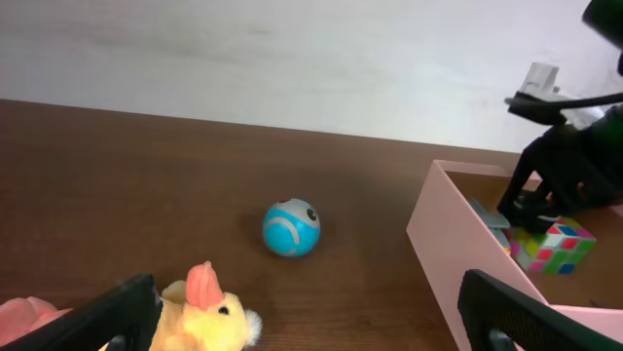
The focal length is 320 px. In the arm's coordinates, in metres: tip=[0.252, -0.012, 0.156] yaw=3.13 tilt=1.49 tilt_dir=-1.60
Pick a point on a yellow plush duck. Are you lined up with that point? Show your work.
Yellow plush duck: pixel (206, 323)
Spot straight below the gripper: below the image
Error right in the image: about -0.052 m
Error up in the image: about 0.063 m
Image right, in the arm's axes = (cos(yaw), sin(yaw)) = (cos(3.13), sin(3.13)) = (-1.000, 0.012)
Image up, in the arm's axes = (-sin(yaw), cos(yaw)) = (-0.012, -1.000)
Move = error right * image right + error up * image up = -0.052 * (-1.000, 0.012) + 0.063 * (-0.012, -1.000) = (0.051, -0.064) m
New position = tip + move = (0.252, -0.012) + (0.051, -0.064) = (0.303, -0.076) m
Distance to move = sqrt(0.051^2 + (-0.064)^2) = 0.082 m
Lined up (within 0.02 m)? 0.082 >= 0.02, so no
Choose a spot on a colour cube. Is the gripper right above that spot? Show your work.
Colour cube: pixel (548, 253)
Spot straight below the gripper: below the image
Error right in the image: about 0.273 m
Error up in the image: about 0.180 m
Image right, in the arm's axes = (cos(yaw), sin(yaw)) = (cos(3.13), sin(3.13)) = (-1.000, 0.012)
Image up, in the arm's axes = (-sin(yaw), cos(yaw)) = (-0.012, -1.000)
Move = error right * image right + error up * image up = 0.273 * (-1.000, 0.012) + 0.180 * (-0.012, -1.000) = (-0.275, -0.177) m
New position = tip + move = (0.252, -0.012) + (-0.275, -0.177) = (-0.023, -0.189) m
Distance to move = sqrt((-0.275)^2 + (-0.177)^2) = 0.327 m
Lined up (within 0.02 m)? 0.327 >= 0.02, so no
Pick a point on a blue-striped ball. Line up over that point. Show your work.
Blue-striped ball: pixel (290, 230)
Spot straight below the gripper: below the image
Error right in the image: about -0.003 m
Error up in the image: about 0.164 m
Image right, in the arm's axes = (cos(yaw), sin(yaw)) = (cos(3.13), sin(3.13)) = (-1.000, 0.012)
Image up, in the arm's axes = (-sin(yaw), cos(yaw)) = (-0.012, -1.000)
Move = error right * image right + error up * image up = -0.003 * (-1.000, 0.012) + 0.164 * (-0.012, -1.000) = (0.001, -0.164) m
New position = tip + move = (0.252, -0.012) + (0.001, -0.164) = (0.253, -0.176) m
Distance to move = sqrt(0.001^2 + (-0.164)^2) = 0.164 m
Lined up already (within 0.02 m)? 0.164 >= 0.02, so no
